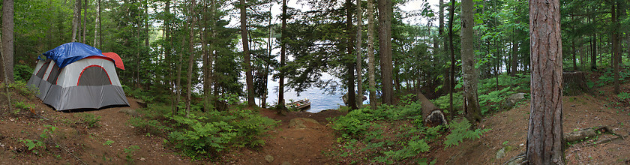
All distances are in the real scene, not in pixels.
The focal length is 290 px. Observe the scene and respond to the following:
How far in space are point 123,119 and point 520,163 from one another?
9051 mm

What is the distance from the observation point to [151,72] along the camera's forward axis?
56.7ft

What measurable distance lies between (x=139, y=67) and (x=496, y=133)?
1781 cm

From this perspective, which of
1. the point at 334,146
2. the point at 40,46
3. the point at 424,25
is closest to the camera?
the point at 334,146

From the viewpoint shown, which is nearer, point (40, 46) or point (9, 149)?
point (9, 149)

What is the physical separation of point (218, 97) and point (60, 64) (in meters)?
4.78

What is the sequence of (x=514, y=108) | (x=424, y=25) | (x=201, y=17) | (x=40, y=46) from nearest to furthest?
(x=514, y=108)
(x=201, y=17)
(x=40, y=46)
(x=424, y=25)

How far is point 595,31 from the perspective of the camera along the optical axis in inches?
363

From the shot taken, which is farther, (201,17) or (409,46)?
(409,46)

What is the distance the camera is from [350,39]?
13.2 m

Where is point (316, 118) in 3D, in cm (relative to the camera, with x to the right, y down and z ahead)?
(9, 168, 1342)

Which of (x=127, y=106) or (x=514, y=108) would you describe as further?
(x=127, y=106)

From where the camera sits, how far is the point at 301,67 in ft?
45.7

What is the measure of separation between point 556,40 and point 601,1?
8.11 m

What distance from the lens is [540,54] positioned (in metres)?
3.27

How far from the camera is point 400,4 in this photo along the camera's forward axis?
1559cm

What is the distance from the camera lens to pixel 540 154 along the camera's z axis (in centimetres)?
335

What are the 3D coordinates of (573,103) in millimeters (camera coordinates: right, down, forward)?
(5380, 445, 6047)

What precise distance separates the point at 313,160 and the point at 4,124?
6.24 meters

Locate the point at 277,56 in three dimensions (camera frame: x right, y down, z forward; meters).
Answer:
(-2.49, -1.70, 19.08)

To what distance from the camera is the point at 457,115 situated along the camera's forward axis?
286 inches

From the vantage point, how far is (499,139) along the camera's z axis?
485 cm

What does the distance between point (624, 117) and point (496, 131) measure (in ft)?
6.96
